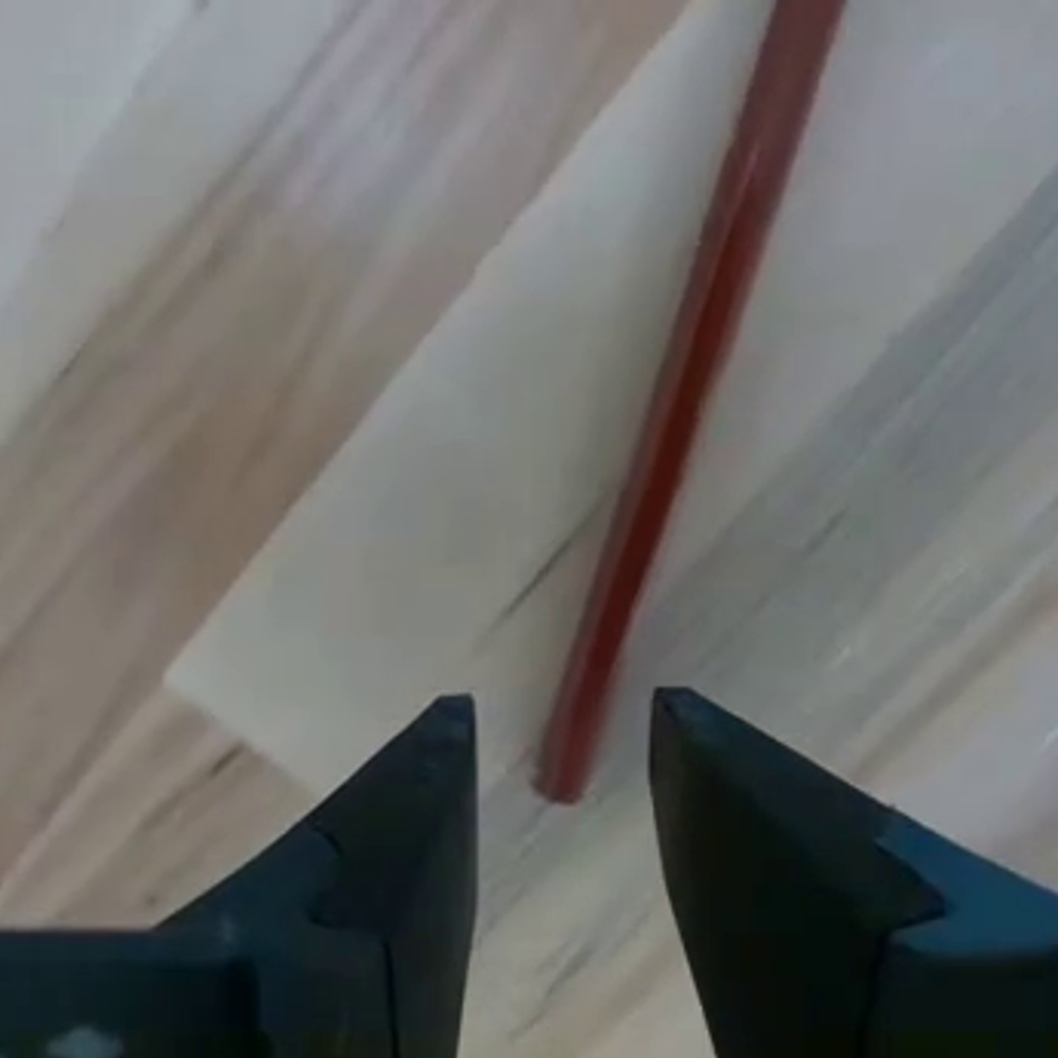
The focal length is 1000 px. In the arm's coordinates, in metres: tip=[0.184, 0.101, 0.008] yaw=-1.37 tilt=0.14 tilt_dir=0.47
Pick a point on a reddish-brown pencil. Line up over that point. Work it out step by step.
Reddish-brown pencil: pixel (801, 59)
Where the gripper would land: (551, 673)
Offset right in the image ≈ 0.027 m
Offset up in the image ≈ 0.074 m
Image right, in the arm's axes = (cos(yaw), sin(yaw)) = (cos(-1.37), sin(-1.37)) = (0.199, -0.980)
Image up, in the arm's axes = (-sin(yaw), cos(yaw)) = (0.980, 0.199)
Move = offset right × image right + offset up × image up = 0.027 × (0.199, -0.980) + 0.074 × (0.980, 0.199) = (0.078, -0.012) m
Target = tip + move = (0.184, 0.101) + (0.078, -0.012) = (0.262, 0.089) m
Length of the move = √(0.078² + (-0.012)²) = 0.079 m
Already lined up (within 0.02 m)? 0.079 ≥ 0.02, so no
